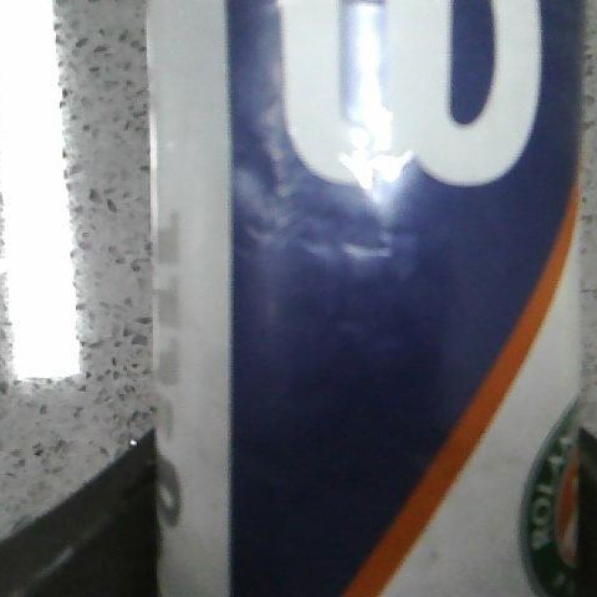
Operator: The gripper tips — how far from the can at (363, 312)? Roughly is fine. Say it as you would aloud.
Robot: fifty-one millimetres
